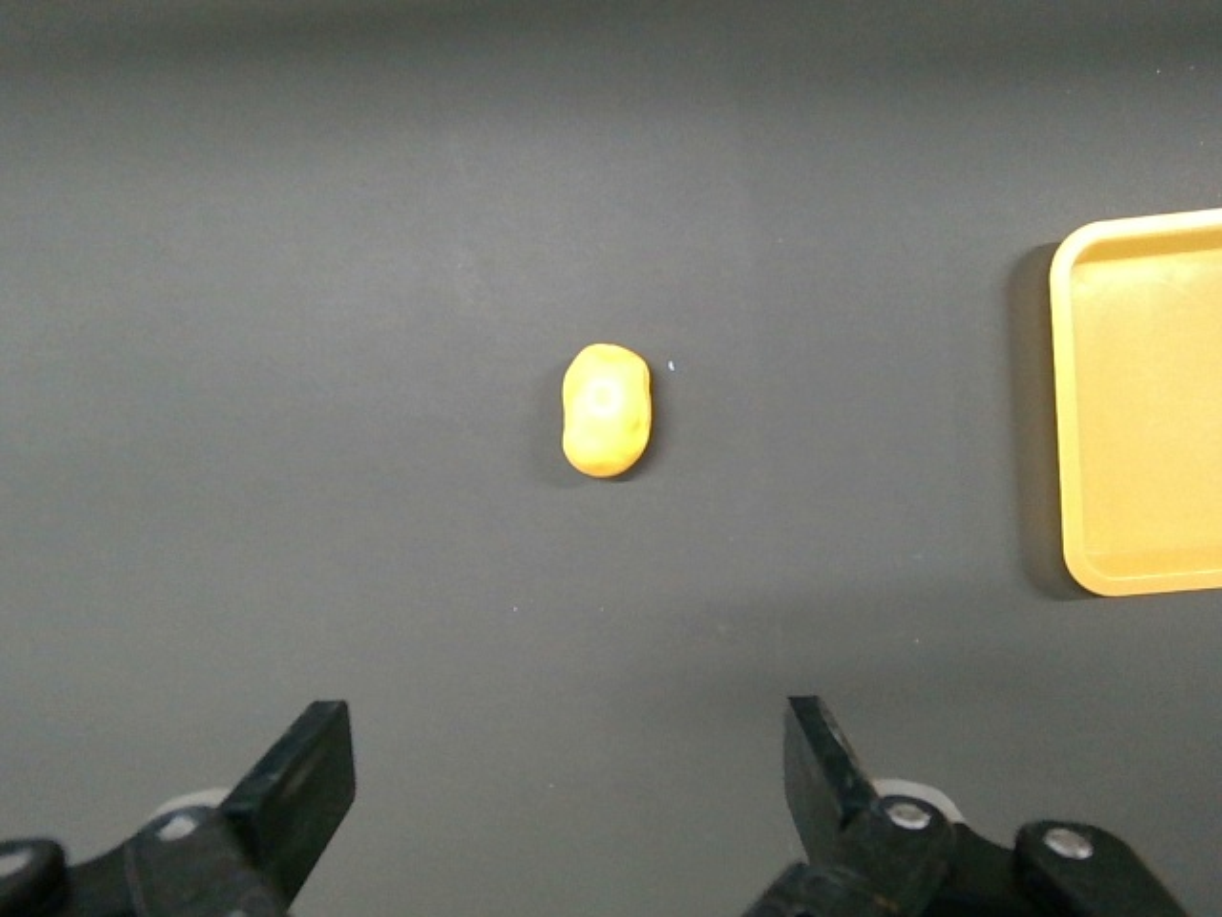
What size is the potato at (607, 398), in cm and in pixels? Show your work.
Real size ≈ 9.3 cm
Edge pixels: (607, 344), (607, 478)
Apparent size = 478 - 344 = 134 px
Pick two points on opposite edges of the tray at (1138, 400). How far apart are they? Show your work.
Real size ≈ 26.1 cm
Edge pixels: (1135, 218), (1135, 593)
Apparent size = 593 - 218 = 375 px
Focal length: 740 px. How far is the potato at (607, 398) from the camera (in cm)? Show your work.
Distance from the camera = focal length * real size / apparent size = 740 * 9.3 / 134 = 51.4 cm
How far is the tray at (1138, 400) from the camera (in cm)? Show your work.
Distance from the camera = focal length * real size / apparent size = 740 * 26.1 / 375 = 51.5 cm
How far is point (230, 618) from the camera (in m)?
0.58
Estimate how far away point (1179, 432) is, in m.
0.54
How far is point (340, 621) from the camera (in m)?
0.58
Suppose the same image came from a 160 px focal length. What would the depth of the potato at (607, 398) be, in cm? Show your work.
Distance from the camera = focal length * real size / apparent size = 160 * 9.3 / 134 = 11.1 cm
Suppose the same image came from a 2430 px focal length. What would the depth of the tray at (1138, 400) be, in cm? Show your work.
Distance from the camera = focal length * real size / apparent size = 2430 * 26.1 / 375 = 169.1 cm
